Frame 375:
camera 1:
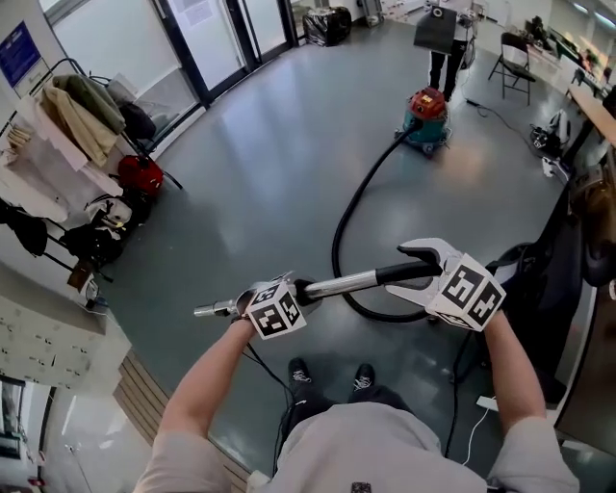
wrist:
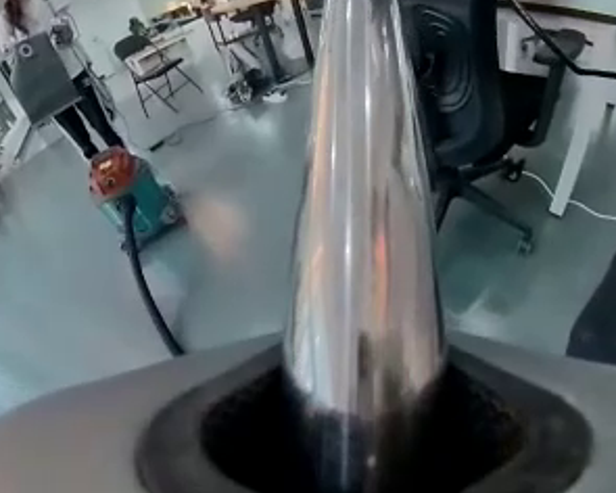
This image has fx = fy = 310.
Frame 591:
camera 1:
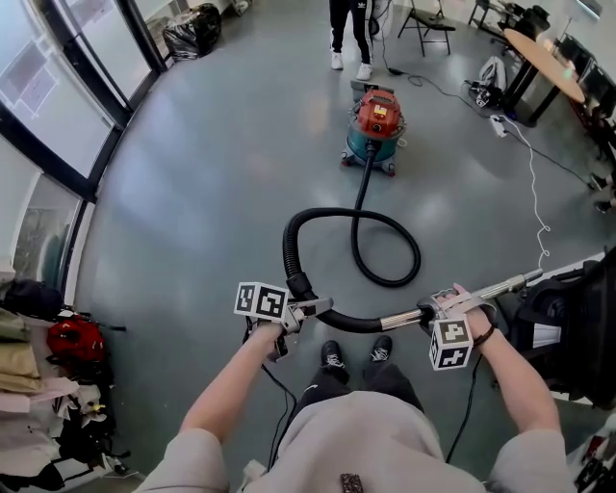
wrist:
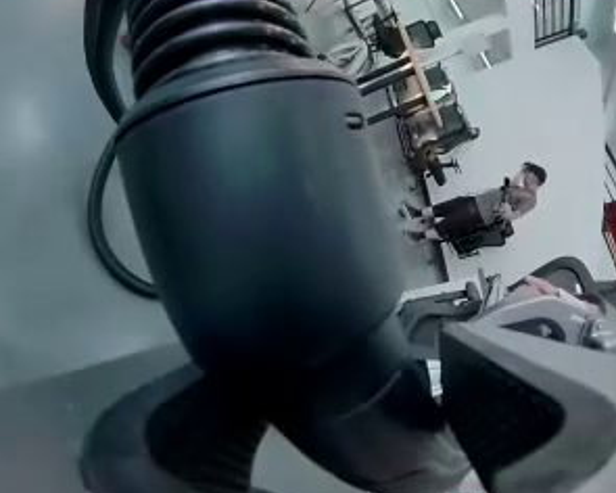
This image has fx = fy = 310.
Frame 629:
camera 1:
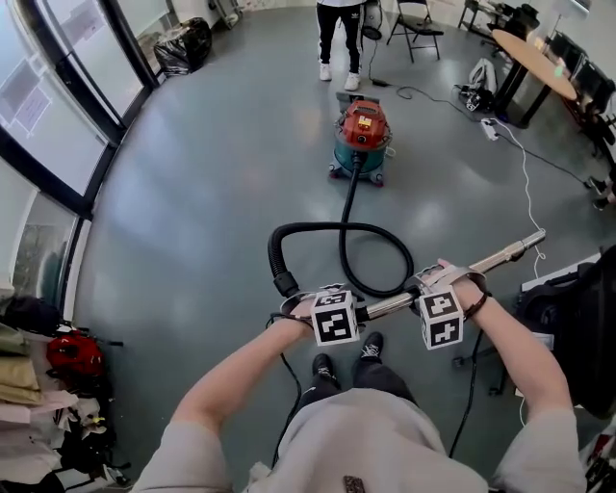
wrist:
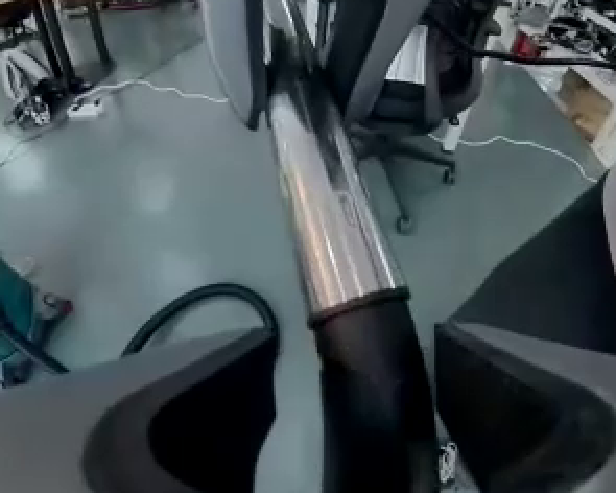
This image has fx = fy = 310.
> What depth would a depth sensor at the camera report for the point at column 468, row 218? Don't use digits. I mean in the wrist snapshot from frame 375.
one hundred eleven centimetres
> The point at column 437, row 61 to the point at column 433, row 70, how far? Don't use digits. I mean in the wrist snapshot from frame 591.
fifteen centimetres
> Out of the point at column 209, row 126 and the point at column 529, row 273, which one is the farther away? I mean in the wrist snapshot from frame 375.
the point at column 209, row 126
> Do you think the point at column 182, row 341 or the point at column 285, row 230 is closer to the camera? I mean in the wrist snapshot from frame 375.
the point at column 182, row 341
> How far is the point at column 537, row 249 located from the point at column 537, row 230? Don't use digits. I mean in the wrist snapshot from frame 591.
twenty-six centimetres
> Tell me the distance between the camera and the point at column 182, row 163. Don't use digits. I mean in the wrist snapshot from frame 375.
two hundred centimetres
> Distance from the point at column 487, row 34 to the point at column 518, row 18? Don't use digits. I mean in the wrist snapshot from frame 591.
sixty centimetres
